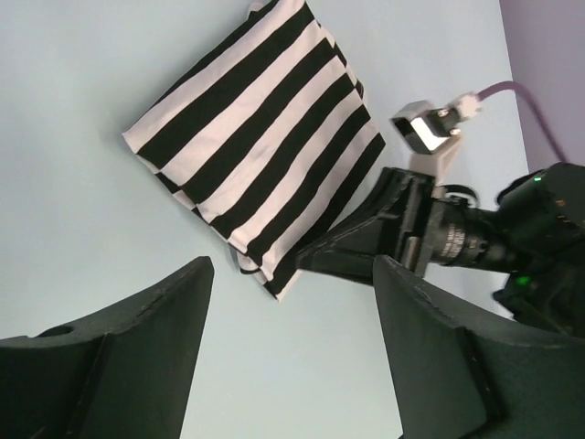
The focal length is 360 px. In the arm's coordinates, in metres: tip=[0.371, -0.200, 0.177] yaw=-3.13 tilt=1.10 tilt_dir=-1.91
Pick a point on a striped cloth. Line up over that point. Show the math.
Striped cloth: at (262, 139)
Spot straight below the gripper: (175, 259)
Offset right in the picture ~ 0.067 m
Offset up in the picture ~ 0.105 m
Picture right, in the arm's axes = (cos(yaw), sin(yaw)) = (cos(-3.13), sin(-3.13)) = (-1.000, -0.012)
Picture up, in the arm's axes = (-sin(yaw), cos(yaw)) = (0.012, -1.000)
Move = offset right * picture right + offset up * picture up = 0.067 * (-1.000, -0.012) + 0.105 * (0.012, -1.000) = (-0.066, -0.106) m
Goal = tip + move = (0.371, -0.200) + (-0.066, -0.106) = (0.305, -0.306) m
Length of the move = sqrt((-0.066)**2 + (-0.106)**2) = 0.125 m
Lined up before moving (within 0.02 m)? 0.125 >= 0.02, so no
